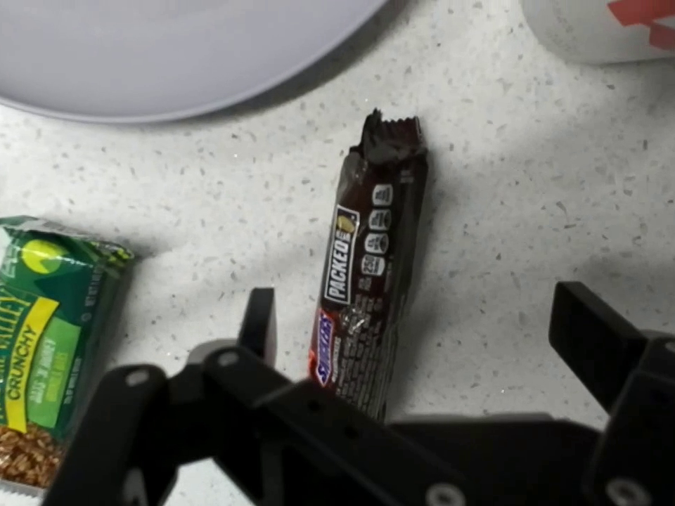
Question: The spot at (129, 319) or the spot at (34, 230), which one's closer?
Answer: The spot at (34, 230)

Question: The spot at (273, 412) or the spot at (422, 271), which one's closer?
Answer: The spot at (273, 412)

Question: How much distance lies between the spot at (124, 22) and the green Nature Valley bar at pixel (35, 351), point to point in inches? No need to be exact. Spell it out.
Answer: Five inches

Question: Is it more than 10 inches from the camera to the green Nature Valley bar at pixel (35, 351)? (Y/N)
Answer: N

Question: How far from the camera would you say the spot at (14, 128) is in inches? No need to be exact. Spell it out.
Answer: Eight inches

